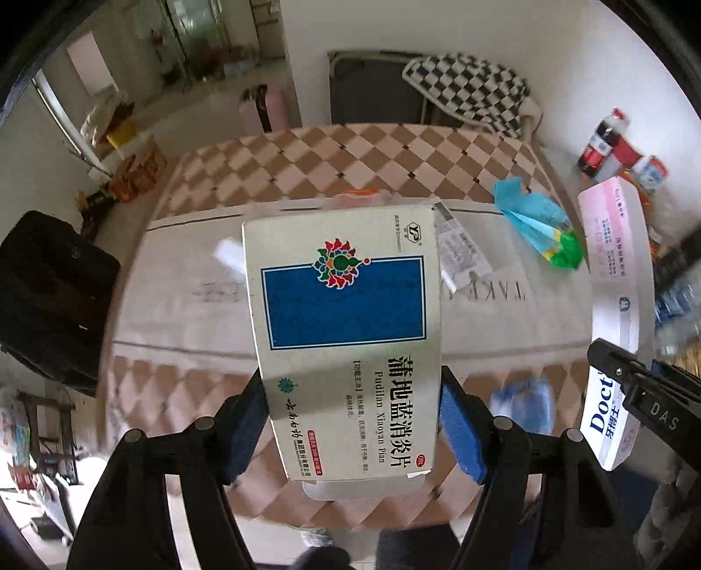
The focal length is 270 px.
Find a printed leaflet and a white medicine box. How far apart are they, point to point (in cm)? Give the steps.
Printed leaflet: at (460, 250), depth ~ 36.5 cm
White medicine box: at (346, 325), depth ~ 9.1 cm
Gap across the image ~ 17.7 cm
Depth gap = 36.5 - 9.1 = 27.4 cm
Straight-line distance = sqrt(gap across the image**2 + depth gap**2) = sqrt(17.7**2 + 27.4**2) = 32.6 cm
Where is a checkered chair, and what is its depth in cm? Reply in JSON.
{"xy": [465, 88], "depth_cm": 73.7}
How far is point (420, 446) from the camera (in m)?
0.099
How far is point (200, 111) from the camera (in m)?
1.969
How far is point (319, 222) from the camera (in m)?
0.088
